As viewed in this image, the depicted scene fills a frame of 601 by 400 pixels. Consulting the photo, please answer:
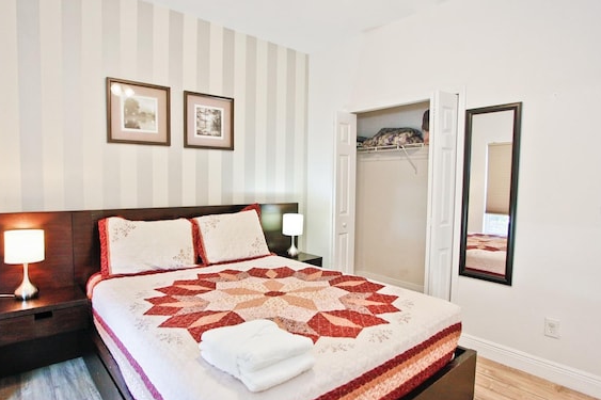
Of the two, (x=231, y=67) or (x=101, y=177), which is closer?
(x=101, y=177)

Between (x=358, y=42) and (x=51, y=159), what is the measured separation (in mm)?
2842

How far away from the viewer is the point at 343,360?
1.38m

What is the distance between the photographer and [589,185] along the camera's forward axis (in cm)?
226

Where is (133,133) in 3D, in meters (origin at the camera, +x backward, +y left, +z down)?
(-2.93, 1.33, -0.52)

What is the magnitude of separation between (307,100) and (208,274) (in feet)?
7.99

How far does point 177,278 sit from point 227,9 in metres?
2.23

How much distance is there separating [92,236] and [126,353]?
1314mm

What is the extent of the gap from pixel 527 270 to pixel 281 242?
7.08 ft

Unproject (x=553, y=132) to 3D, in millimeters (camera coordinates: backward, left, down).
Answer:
(-2406, -1633, -433)

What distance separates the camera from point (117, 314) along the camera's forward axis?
1825 millimetres

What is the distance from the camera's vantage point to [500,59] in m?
2.66

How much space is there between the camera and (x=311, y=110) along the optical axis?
163 inches

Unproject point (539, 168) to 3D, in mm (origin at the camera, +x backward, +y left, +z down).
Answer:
(-2465, -1586, -211)

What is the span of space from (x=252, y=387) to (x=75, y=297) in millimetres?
1724

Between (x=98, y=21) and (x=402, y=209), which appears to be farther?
(x=402, y=209)

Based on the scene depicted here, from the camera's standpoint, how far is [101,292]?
2155 millimetres

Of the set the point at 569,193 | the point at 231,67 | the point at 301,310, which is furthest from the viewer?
the point at 231,67

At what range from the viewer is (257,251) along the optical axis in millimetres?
3108

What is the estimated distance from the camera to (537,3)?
8.12ft

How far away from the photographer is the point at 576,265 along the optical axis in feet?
7.63

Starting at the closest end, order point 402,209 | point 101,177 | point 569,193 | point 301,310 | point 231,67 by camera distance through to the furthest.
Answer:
1. point 301,310
2. point 569,193
3. point 101,177
4. point 231,67
5. point 402,209

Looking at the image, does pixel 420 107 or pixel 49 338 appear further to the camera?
pixel 420 107
